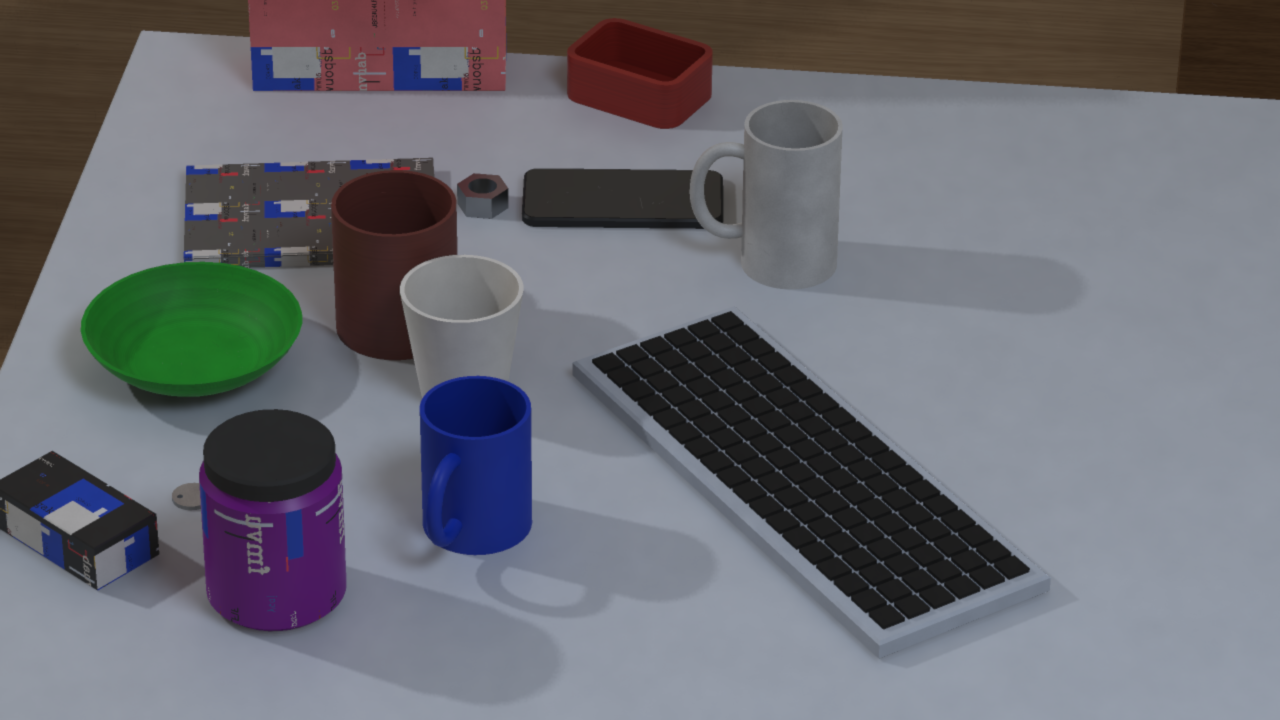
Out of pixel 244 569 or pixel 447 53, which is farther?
pixel 447 53

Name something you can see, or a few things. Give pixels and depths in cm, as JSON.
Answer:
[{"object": "mug", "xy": [384, 251], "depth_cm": 274.8}, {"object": "jar", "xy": [272, 520], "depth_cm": 249.8}]

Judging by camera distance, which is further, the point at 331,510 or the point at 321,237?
the point at 321,237

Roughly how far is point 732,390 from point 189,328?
37.8 centimetres

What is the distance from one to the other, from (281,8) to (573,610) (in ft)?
2.19

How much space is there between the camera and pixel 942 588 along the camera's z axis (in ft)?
8.42

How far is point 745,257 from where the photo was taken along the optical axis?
288.3 centimetres

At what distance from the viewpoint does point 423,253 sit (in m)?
2.76

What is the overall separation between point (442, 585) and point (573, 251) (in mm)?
393

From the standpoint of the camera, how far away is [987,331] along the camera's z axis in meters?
2.83

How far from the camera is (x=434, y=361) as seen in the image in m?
2.72

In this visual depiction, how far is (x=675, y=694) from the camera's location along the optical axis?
2.50 m

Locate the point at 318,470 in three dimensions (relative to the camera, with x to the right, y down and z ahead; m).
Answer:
(-0.194, 0.067, 2.501)

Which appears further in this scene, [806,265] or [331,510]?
[806,265]

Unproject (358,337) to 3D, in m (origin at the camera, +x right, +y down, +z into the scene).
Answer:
(-0.190, -0.015, 2.796)

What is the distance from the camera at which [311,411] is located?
2747mm

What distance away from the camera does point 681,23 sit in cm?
451.2

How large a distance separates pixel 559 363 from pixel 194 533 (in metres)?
0.30
